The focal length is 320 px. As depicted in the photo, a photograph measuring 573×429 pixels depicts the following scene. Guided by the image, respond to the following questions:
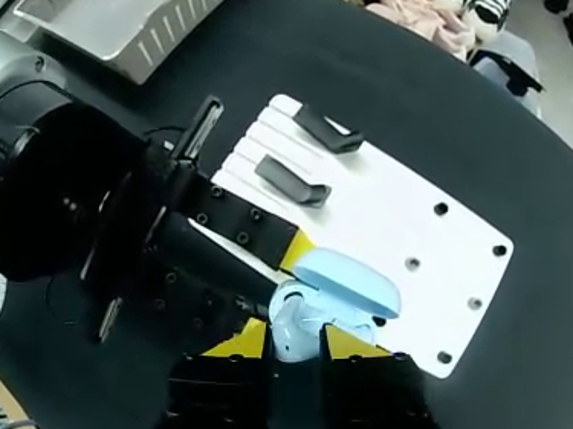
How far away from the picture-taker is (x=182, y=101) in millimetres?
331

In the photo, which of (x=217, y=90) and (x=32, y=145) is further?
(x=217, y=90)

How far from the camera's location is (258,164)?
280 millimetres

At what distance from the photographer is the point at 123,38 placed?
0.359m

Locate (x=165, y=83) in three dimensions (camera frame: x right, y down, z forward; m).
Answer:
(-0.143, -0.153, 0.337)

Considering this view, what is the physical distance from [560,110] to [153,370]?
6.023ft

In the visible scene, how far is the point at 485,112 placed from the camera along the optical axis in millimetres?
315

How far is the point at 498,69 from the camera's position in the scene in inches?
35.79

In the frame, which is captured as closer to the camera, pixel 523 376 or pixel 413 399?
pixel 413 399

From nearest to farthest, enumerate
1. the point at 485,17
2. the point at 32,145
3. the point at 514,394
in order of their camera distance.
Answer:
the point at 32,145
the point at 514,394
the point at 485,17

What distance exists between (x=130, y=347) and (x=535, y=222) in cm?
46.2

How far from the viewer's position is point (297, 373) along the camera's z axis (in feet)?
0.906

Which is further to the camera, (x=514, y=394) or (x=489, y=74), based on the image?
(x=489, y=74)

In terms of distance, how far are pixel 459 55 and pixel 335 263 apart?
61.0 centimetres

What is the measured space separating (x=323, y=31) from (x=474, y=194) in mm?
258

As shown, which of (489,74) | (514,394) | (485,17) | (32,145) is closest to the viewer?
(32,145)

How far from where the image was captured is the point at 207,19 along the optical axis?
0.355 metres

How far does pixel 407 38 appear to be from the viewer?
1.107 feet

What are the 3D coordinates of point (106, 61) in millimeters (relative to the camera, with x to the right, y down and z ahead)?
(-185, -154, 265)

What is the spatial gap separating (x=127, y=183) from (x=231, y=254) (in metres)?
0.173

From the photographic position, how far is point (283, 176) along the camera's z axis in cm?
27.5

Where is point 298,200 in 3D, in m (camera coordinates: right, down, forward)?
(0.011, -0.012, 0.277)

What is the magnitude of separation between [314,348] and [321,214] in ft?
0.623
